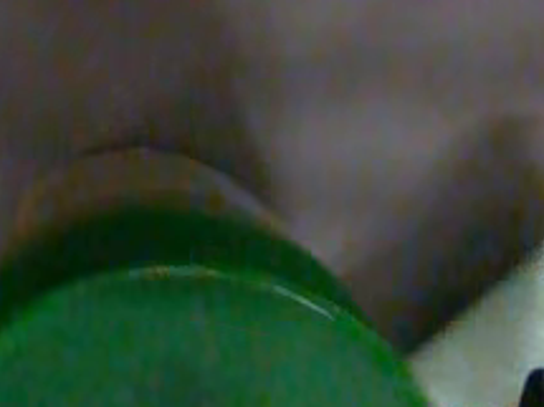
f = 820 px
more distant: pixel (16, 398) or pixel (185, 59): pixel (185, 59)
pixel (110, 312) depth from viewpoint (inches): 3.5
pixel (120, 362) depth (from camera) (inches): 3.5
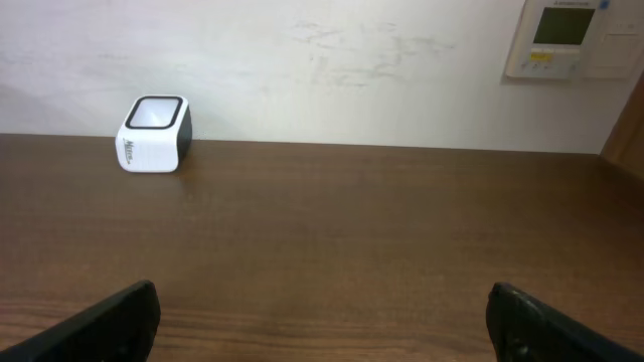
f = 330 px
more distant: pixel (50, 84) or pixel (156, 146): pixel (50, 84)
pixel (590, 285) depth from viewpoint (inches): 13.3
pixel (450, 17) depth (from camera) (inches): 20.6
